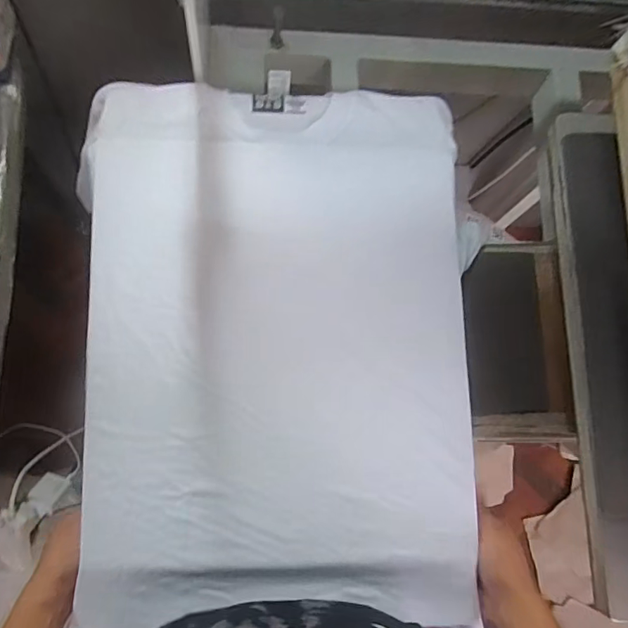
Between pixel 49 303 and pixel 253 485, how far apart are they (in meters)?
0.626

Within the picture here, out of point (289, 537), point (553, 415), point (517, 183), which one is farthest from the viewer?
point (517, 183)

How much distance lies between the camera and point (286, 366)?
48.2cm

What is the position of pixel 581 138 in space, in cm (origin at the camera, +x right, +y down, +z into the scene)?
(32.4, -20.8, 63.2)

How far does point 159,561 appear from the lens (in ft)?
1.346

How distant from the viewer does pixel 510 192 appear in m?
1.263

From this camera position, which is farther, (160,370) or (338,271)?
(338,271)

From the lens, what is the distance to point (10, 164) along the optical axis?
2.136 ft

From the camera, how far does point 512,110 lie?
3.587 feet

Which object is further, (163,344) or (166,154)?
(166,154)

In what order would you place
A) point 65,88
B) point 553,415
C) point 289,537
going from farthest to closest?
point 65,88 > point 553,415 > point 289,537

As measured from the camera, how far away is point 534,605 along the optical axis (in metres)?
0.416

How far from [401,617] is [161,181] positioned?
53.0 centimetres

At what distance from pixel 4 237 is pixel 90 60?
331 millimetres

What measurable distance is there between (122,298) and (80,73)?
492 mm

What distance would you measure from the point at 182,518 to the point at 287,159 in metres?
0.407

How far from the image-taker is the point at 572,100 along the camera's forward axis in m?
0.786

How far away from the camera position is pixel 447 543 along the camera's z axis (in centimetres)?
45.7

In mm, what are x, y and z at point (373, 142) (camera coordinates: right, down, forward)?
(64, -193, 576)

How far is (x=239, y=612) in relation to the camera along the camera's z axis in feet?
1.209

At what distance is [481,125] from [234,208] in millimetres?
836

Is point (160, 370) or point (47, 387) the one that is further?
point (47, 387)

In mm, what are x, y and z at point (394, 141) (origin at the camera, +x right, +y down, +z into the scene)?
(89, -194, 580)
